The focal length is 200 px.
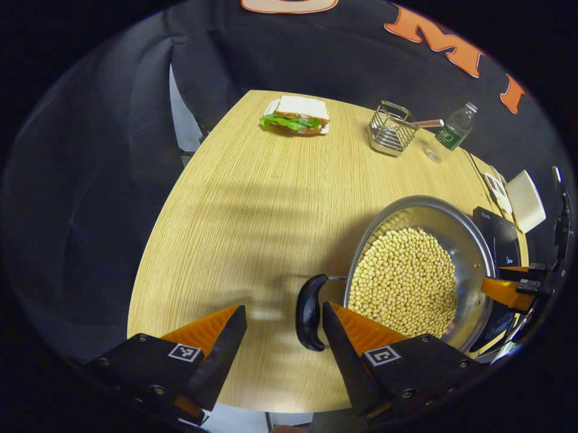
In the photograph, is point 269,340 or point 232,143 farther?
point 232,143

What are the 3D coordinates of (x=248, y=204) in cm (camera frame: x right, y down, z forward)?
(-5.6, -2.0, 26.6)

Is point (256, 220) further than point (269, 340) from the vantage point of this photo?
Yes

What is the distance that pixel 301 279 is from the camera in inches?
8.69

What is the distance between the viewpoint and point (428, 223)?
0.763 ft

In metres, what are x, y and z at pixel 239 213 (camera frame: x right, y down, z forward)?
(-0.067, -0.004, 0.257)

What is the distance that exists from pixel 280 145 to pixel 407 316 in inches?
14.57

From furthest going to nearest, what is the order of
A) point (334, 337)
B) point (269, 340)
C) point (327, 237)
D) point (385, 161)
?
point (385, 161) > point (327, 237) > point (269, 340) > point (334, 337)

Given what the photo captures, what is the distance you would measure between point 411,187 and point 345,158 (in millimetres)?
146

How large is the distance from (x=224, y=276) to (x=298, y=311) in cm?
12.1

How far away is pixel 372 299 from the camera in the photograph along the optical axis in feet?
0.64

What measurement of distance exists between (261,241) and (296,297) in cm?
9.1

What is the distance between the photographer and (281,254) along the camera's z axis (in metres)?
0.23

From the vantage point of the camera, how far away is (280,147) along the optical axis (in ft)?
1.08

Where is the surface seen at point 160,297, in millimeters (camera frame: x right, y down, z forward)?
(-163, 117, 185)

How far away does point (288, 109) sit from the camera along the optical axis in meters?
0.32

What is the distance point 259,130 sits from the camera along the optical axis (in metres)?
0.35

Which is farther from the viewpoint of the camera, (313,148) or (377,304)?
(313,148)

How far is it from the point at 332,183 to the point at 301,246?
0.425 feet

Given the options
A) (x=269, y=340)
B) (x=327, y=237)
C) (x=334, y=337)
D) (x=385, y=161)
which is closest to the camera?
(x=334, y=337)

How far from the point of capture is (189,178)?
0.28m

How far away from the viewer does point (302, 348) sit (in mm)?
176

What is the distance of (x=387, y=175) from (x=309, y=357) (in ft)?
1.18
